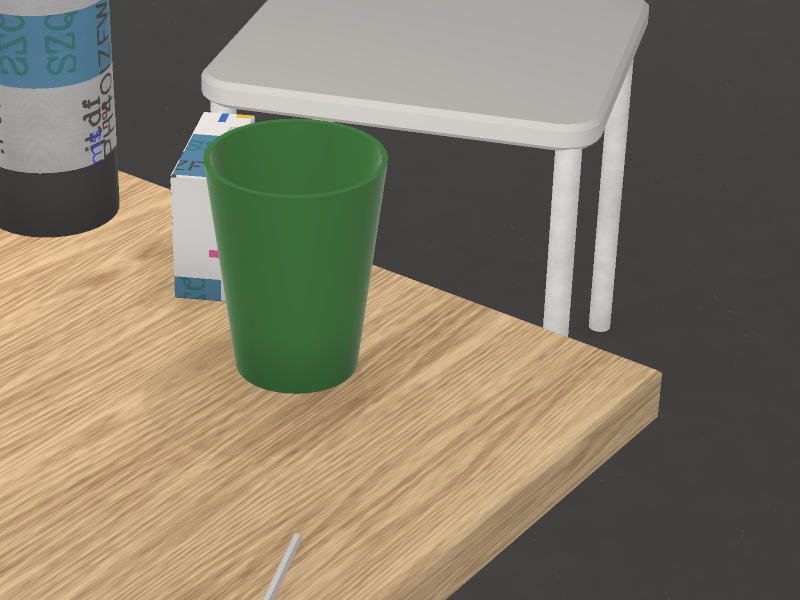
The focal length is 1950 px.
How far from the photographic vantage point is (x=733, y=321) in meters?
2.583

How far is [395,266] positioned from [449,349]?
5.584ft

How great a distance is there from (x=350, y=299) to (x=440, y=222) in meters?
1.883

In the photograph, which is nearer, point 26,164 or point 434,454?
point 434,454

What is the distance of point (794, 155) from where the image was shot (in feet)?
9.976

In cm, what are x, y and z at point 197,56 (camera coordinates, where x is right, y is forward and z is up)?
(-34.7, 333.5, 41.7)

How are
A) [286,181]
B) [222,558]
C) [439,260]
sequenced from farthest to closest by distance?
[439,260]
[286,181]
[222,558]

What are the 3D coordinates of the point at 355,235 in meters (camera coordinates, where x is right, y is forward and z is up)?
(-0.021, 0.914, 0.030)

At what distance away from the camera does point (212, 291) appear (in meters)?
1.029

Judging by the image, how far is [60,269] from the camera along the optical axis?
3.475 feet

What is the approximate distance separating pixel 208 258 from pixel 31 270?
10.7 cm

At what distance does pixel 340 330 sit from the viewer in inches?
37.09

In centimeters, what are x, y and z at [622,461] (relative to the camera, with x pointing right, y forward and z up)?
(26.2, 228.9, -19.0)

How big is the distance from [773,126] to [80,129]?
2.216 metres

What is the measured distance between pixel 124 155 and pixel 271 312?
210.2 centimetres

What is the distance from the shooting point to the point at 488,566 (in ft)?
6.914

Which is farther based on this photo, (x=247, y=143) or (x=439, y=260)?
(x=439, y=260)

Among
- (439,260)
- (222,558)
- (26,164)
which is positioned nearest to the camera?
(222,558)

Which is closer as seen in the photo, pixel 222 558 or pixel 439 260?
pixel 222 558

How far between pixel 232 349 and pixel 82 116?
0.560 feet

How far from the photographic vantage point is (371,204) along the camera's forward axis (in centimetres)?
91.4

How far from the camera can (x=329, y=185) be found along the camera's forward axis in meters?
0.970

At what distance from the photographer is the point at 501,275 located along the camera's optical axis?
8.790 feet
